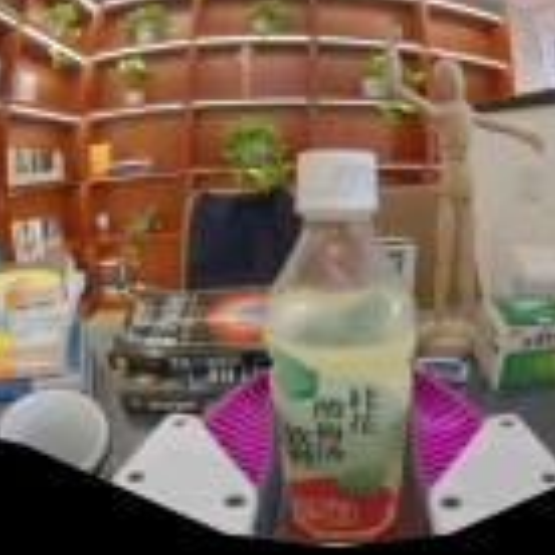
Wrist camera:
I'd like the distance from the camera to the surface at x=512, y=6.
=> 1.666 m
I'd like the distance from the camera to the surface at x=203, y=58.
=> 2.015 m
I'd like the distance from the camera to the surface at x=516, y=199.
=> 0.848 m
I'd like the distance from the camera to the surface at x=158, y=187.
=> 2.320 m
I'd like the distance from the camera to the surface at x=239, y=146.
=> 2.013 m
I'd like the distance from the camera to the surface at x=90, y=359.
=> 0.363 m
